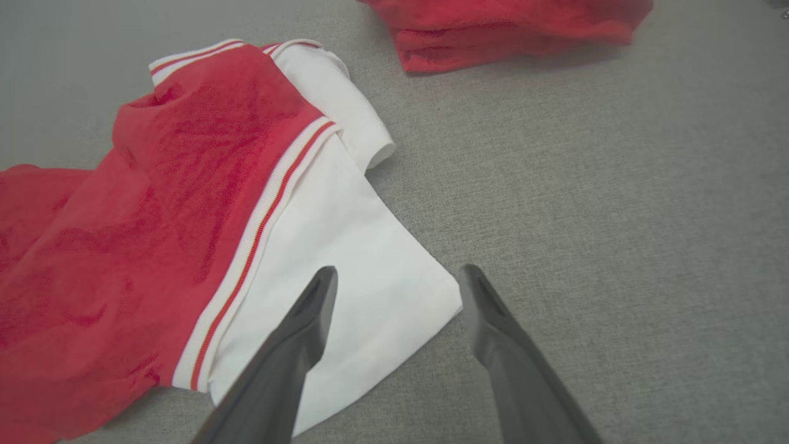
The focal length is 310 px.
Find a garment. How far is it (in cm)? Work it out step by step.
Position in the image: (453, 34)
Edges: (392, 36), (631, 36)
Span in pixels = 631 - 392 = 239 px
Real span ~ 14.4 cm
Distance = focal length * real span / span in pixels = 310 * 14.4 / 239 = 18.7 cm
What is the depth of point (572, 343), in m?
0.12
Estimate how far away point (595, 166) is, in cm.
14.7
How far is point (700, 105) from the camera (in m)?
0.15
